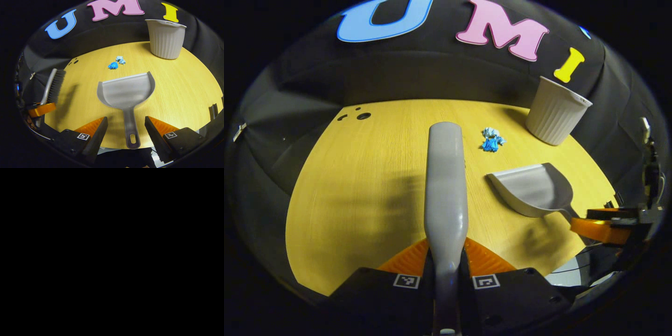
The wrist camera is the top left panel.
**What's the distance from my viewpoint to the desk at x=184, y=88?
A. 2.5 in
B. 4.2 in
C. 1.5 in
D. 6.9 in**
D

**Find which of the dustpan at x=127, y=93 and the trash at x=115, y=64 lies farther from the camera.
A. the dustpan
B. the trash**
B

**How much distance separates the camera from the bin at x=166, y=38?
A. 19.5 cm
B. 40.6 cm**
A

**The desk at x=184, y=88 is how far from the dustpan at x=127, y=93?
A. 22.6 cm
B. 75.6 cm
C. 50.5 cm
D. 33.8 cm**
A

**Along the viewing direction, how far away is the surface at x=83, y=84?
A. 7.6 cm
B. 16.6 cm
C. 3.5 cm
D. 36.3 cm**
D

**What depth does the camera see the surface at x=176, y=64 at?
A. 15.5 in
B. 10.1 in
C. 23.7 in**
B

